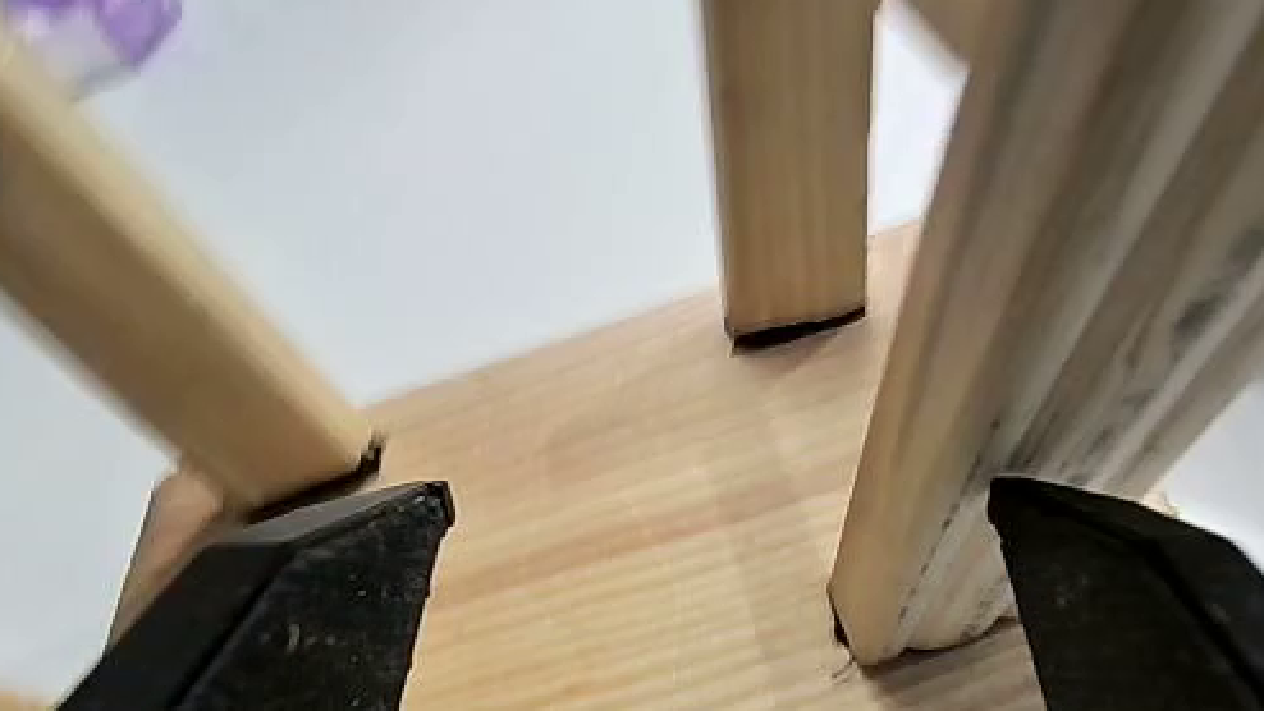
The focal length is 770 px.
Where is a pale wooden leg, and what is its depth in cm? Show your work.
Pixel: (789, 21)
Endpoints: (711, 61), (871, 49)
Size in pixels = sqrt((871 - 711)^2 + (61 - 49)^2) = 160 px
Real size: about 3.2 cm
Depth = focal length * real size / size in pixels = 770 * 3.2 / 160 = 15.4 cm
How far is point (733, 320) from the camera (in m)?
0.20
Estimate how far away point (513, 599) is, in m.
0.16
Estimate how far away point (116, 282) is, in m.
0.15
